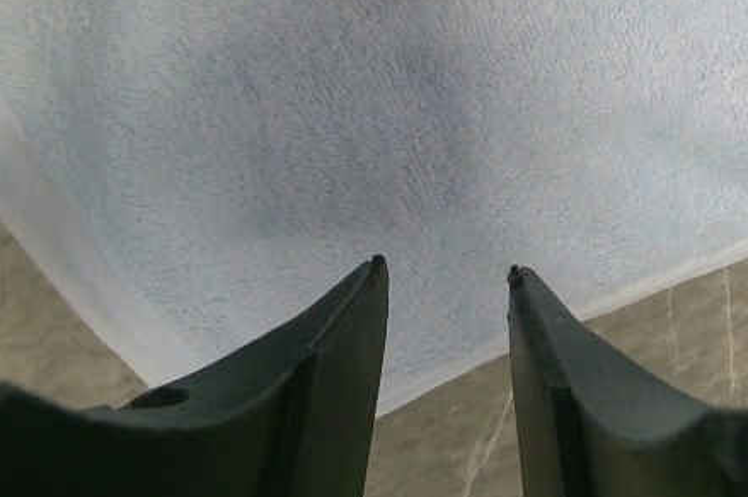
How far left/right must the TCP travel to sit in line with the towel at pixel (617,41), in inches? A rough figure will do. 2 in right
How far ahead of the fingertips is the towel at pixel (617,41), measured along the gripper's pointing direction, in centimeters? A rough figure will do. 7 cm
